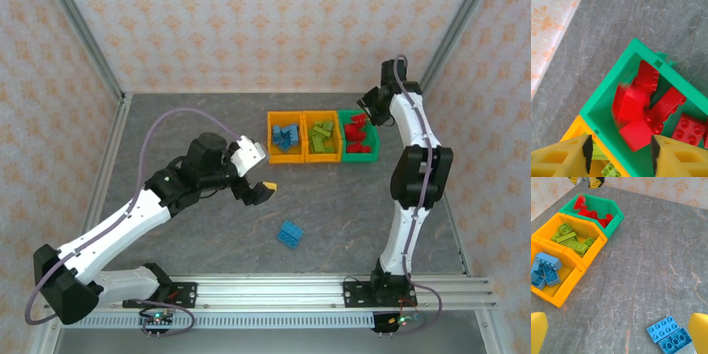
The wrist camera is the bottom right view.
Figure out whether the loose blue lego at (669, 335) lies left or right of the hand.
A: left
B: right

B

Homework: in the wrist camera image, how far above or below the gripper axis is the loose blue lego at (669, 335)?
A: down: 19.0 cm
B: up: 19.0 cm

A

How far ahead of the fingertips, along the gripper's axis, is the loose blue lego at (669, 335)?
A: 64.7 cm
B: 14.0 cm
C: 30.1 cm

B

